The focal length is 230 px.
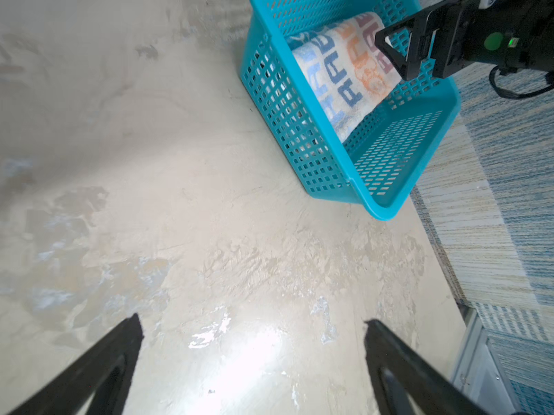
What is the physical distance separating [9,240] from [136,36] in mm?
219

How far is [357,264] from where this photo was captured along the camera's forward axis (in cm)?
37.5

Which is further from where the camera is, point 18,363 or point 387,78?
point 387,78

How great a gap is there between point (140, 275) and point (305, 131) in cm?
21.3

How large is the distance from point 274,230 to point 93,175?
0.198 metres

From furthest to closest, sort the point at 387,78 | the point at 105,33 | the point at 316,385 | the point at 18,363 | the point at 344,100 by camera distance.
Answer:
the point at 387,78, the point at 344,100, the point at 316,385, the point at 105,33, the point at 18,363

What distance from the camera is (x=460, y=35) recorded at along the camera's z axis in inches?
10.43

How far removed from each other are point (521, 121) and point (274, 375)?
500 millimetres

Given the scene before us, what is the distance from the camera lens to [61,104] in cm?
18.6

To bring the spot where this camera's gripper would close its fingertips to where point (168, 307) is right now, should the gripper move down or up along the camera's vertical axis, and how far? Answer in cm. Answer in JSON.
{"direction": "down", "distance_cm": 4.1}

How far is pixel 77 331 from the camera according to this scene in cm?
17.3

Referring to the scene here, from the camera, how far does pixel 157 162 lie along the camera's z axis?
0.227 metres

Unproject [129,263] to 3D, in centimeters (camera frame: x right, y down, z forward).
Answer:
(-13.5, 4.8, 20.1)

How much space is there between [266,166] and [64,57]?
22.8 cm

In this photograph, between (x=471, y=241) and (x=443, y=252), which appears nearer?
(x=471, y=241)

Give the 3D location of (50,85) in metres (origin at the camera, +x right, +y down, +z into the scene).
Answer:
(-0.202, -0.102, 0.183)

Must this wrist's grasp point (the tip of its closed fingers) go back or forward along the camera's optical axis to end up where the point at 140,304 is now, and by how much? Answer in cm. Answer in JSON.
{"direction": "forward", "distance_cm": 10.7}

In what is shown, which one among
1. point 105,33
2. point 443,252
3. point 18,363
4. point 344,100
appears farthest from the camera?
point 443,252

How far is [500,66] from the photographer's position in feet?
0.867

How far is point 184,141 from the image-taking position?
0.246 metres

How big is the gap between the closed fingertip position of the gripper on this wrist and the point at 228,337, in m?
0.174

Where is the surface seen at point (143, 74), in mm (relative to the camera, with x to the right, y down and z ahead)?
(-143, -133, 231)

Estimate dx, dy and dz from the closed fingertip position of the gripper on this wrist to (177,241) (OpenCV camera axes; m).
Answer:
(-0.090, -0.016, 0.133)

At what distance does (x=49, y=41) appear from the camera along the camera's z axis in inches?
7.36

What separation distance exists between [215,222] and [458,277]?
57.8cm

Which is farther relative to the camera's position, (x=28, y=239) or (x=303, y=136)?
(x=303, y=136)

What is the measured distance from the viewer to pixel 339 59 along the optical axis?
350 mm
